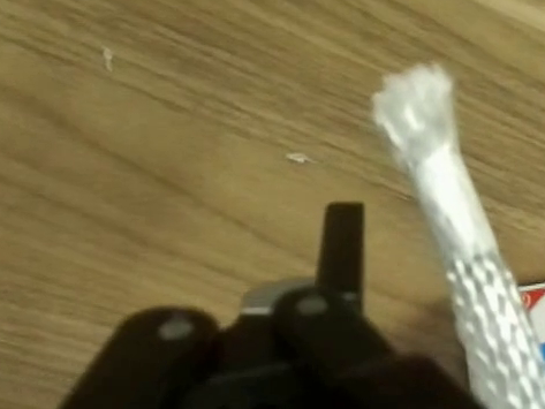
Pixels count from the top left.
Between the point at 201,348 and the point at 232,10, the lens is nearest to the point at 201,348.
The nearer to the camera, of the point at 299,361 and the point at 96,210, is the point at 299,361.
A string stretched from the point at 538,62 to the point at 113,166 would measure 153 millimetres.
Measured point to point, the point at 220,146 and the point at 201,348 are 189 millimetres apart.
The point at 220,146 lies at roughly 300 millimetres from the camera.
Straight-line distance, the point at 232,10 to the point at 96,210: 87 millimetres.
